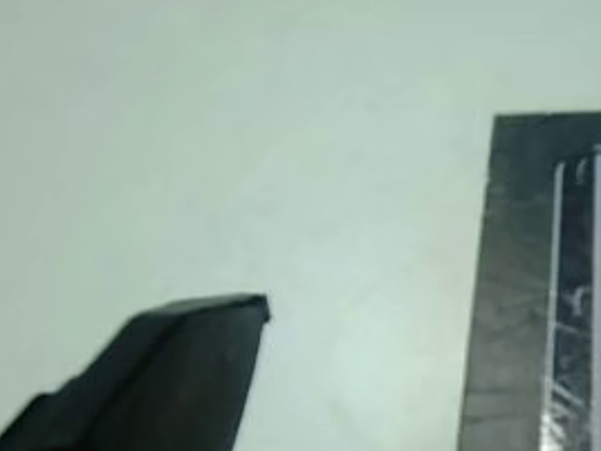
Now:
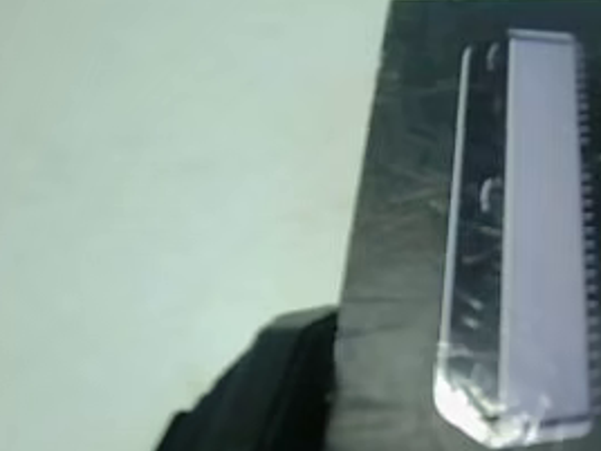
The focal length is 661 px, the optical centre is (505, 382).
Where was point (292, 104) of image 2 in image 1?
[398, 173]
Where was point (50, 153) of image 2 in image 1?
[214, 229]
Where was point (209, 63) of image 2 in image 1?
[330, 142]
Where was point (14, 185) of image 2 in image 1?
[190, 257]
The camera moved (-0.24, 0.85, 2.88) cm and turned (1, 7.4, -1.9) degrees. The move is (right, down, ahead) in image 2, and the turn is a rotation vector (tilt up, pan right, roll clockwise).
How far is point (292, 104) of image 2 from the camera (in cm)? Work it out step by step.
Same point in image 1: (398, 173)
Lens distortion: small
Corrected for the turn = (398, 173) rotated by (-1, -7.4, 1.9) degrees = (316, 175)
Shift in y = 175 − 104 = 71 px
Pixels from centre = 175 − 382 = -207 px
Depth = (focal length × move down − pixels from centre × move ahead) ÷ shift = (661 × 0.85 − (-207) × 2.88) ÷ 71 = (561.85 − (-596.16)) ÷ 71 = 1158.01 ÷ 71 = 16.3 cm
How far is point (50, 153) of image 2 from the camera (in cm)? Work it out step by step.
Same point in image 1: (214, 229)
Lens distortion: small
Corrected for the turn = (214, 229) rotated by (-1, -7.4, 1.9) degrees = (112, 219)
Shift in y = 219 − 153 = 66 px
Pixels from centre = 219 − 382 = -163 px
Depth = (focal length × move down − pixels from centre × move ahead) ÷ shift = (661 × 0.85 − (-163) × 2.88) ÷ 66 = (561.85 − (-469.44)) ÷ 66 = 1031.29 ÷ 66 = 15.6 cm
